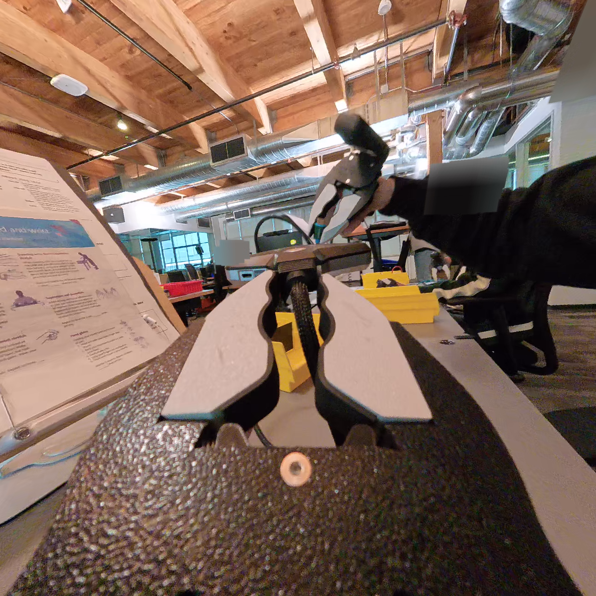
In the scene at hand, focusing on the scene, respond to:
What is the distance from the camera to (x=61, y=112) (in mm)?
3547

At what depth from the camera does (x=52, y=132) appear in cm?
346.4

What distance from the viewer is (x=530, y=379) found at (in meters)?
1.723

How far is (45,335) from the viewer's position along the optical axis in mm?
311

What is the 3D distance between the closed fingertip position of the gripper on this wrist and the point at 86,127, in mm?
5552

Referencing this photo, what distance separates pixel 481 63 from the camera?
3.125 metres

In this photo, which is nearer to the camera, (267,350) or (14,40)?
(267,350)

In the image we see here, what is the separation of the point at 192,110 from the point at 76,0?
1.719 metres

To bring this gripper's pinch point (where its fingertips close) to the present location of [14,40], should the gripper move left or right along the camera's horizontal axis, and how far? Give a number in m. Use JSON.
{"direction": "left", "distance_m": 2.524}

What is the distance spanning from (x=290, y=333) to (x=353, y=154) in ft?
1.401

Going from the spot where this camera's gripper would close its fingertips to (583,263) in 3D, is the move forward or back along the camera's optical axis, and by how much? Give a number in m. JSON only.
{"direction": "forward", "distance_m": 0.207}

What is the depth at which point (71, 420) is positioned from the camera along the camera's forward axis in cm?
28.5

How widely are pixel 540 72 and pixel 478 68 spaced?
80.8 cm

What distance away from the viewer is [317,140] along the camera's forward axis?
3.525 metres

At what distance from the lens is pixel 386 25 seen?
2.738 metres

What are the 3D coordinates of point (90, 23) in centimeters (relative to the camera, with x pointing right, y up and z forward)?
(-203.5, 268.9, 244.8)

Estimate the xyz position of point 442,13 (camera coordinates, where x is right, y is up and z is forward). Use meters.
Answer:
(1.492, 2.931, 2.576)

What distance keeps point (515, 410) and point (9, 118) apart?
5.274 m

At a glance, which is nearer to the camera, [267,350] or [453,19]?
[267,350]

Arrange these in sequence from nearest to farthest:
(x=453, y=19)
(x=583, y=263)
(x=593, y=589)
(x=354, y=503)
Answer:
1. (x=354, y=503)
2. (x=593, y=589)
3. (x=583, y=263)
4. (x=453, y=19)

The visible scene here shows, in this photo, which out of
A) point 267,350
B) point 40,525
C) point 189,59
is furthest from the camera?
point 189,59

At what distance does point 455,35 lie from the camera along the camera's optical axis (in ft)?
7.556

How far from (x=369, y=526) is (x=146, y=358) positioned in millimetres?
432

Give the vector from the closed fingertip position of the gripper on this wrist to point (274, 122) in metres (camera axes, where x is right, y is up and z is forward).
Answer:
(-0.386, 2.924, 4.031)

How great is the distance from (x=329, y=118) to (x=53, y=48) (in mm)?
3010

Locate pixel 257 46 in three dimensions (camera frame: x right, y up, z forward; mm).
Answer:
(-463, 2893, 2879)
